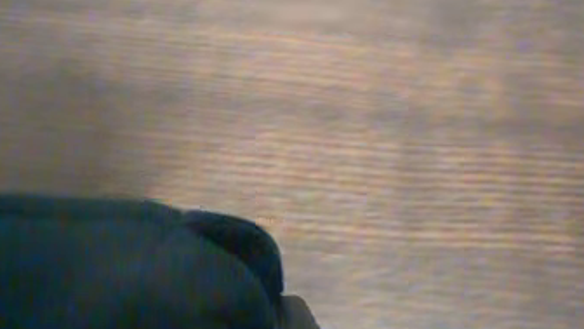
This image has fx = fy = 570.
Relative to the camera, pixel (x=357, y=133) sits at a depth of 18.3 cm.
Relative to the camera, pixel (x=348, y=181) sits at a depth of 17.9 cm.
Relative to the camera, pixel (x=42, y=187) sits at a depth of 15.9 cm.
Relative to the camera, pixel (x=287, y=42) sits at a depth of 18.3 cm.
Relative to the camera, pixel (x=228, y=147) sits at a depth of 17.3 cm.
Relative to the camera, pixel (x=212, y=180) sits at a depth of 17.0 cm.
